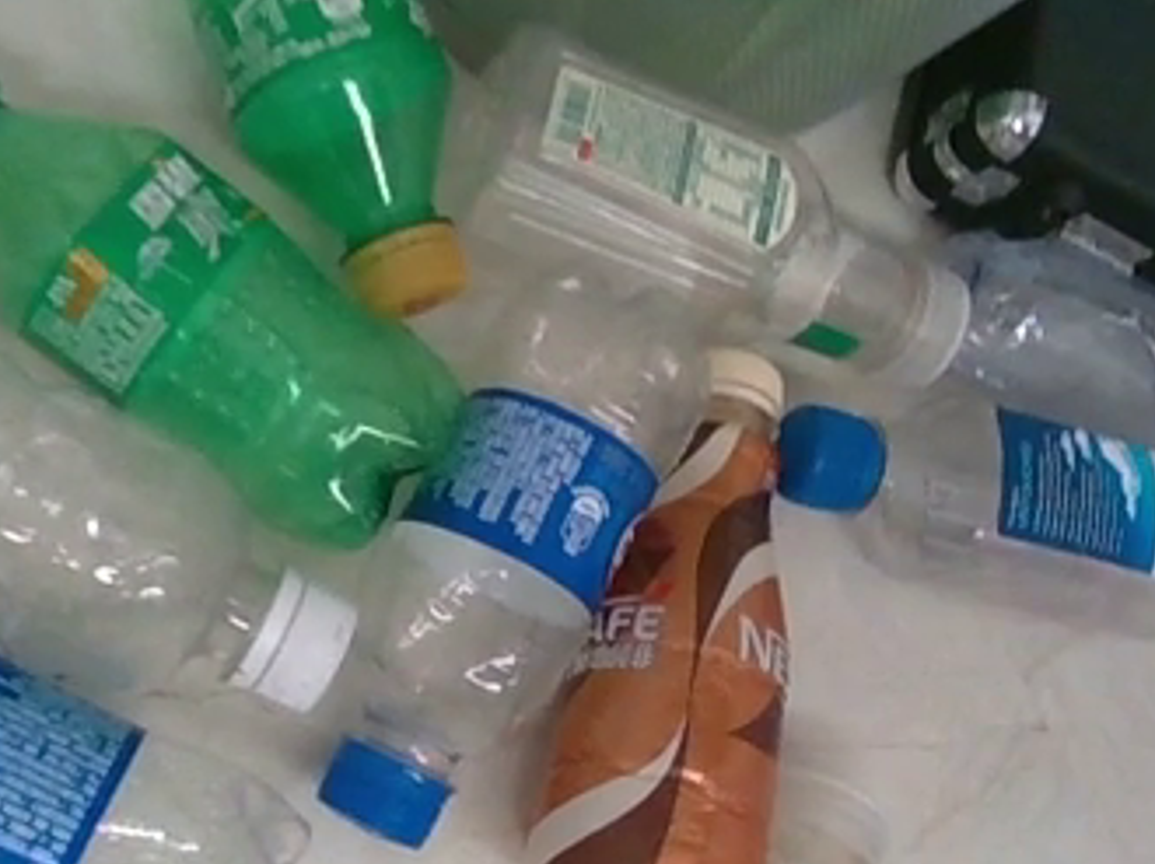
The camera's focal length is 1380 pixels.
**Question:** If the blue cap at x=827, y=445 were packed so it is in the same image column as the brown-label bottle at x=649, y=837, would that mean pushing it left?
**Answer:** yes

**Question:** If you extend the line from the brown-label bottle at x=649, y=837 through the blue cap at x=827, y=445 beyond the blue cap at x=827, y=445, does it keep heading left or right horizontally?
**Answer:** right

